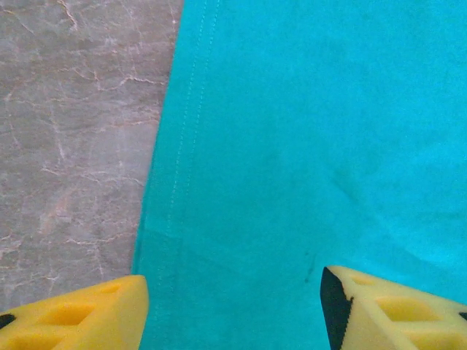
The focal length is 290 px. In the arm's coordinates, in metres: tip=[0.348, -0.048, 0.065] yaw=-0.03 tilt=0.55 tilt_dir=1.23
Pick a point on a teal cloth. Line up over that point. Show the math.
Teal cloth: at (310, 152)
Going straight down, the gripper lands at: (216, 252)
Gap right in the picture ≈ 0.052 m
Gap up in the picture ≈ 0.051 m
Picture right, in the arm's axes = (cos(yaw), sin(yaw)) = (cos(-0.03), sin(-0.03)) = (1.000, -0.030)
Picture up, in the arm's axes = (-sin(yaw), cos(yaw)) = (0.030, 1.000)
Move = gap right * picture right + gap up * picture up = 0.052 * (1.000, -0.030) + 0.051 * (0.030, 1.000) = (0.054, 0.049) m
Goal = tip + move = (0.348, -0.048) + (0.054, 0.049) = (0.402, 0.001) m
Length of the move = sqrt(0.054^2 + 0.049^2) = 0.073 m
Lined up before moving (within 0.02 m)? 0.073 >= 0.02, so no
